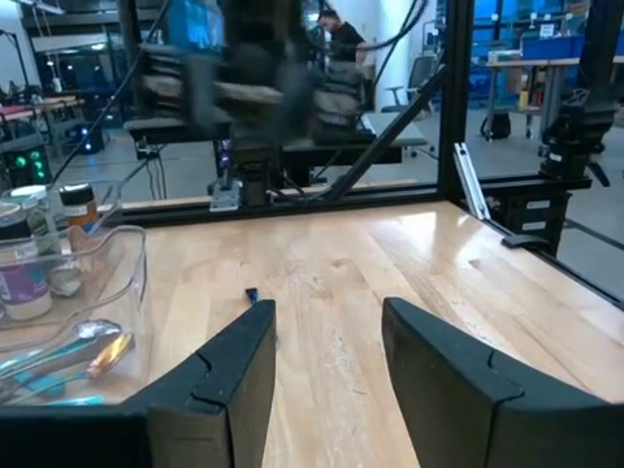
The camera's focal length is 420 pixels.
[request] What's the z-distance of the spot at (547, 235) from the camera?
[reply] Approximately 0.838 m.
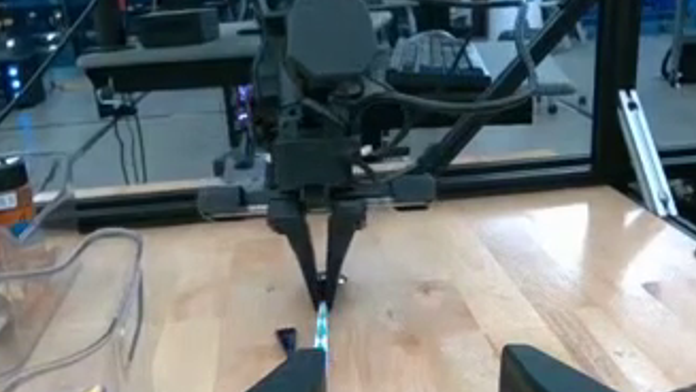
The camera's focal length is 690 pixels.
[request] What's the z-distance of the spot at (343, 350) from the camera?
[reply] Approximately 0.476 m.
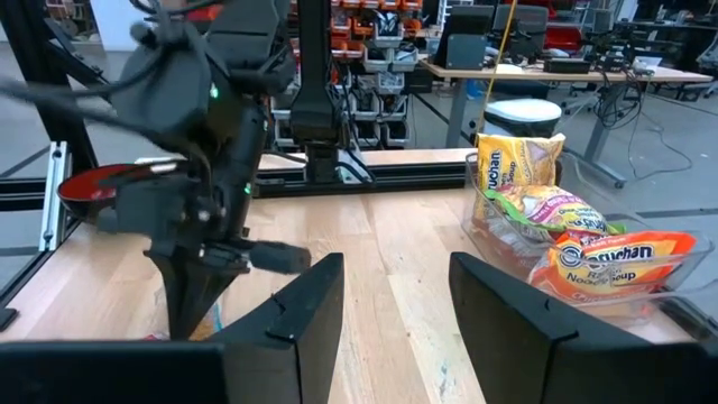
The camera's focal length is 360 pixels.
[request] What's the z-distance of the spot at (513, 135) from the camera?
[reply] Approximately 2.020 m.
